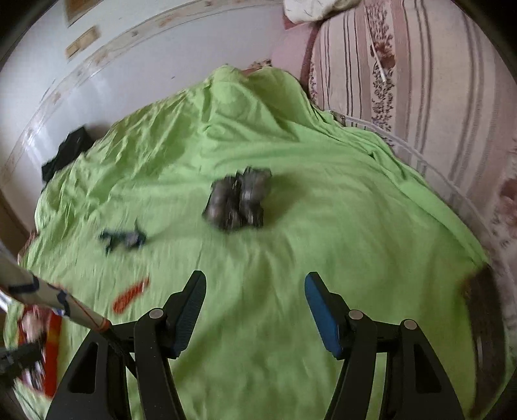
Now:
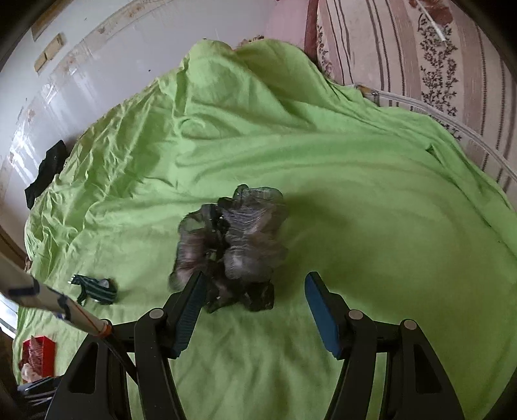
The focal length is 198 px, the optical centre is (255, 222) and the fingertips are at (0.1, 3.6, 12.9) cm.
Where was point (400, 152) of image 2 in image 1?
[352, 156]
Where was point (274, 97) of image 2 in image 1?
[272, 116]
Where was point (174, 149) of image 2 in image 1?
[198, 145]
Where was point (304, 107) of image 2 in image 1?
[292, 125]
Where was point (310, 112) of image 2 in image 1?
[295, 128]
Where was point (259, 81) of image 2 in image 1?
[263, 104]
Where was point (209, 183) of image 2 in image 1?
[224, 169]
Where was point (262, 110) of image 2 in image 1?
[263, 125]
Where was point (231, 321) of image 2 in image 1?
[236, 237]
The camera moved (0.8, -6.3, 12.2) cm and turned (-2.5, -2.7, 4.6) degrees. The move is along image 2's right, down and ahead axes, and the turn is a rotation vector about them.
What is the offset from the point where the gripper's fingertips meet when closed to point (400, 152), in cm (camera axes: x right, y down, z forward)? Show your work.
Same point in image 1: (352, 156)
Lens distortion: too large to triangulate
Depth by eye ≈ 15.4 cm
Right of the camera ≈ 15.0 cm
Down from the camera ≈ -7.3 cm
From the fingertips = (right, down, depth) - fingertips = (15.0, -7.3, 15.4) - (0.1, 3.6, 12.9) = (14.9, -10.9, 2.5) cm
Between the fingers? no
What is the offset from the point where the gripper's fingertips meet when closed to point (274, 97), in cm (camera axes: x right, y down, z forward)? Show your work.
Same point in image 1: (272, 116)
Lens distortion: too large to triangulate
Depth by eye ≈ 23.8 cm
Right of the camera ≈ 2.8 cm
Down from the camera ≈ -17.5 cm
From the fingertips = (right, down, depth) - fingertips = (2.8, -17.5, 23.8) - (0.1, 3.6, 12.9) = (2.7, -21.1, 10.9) cm
Between the fingers? no
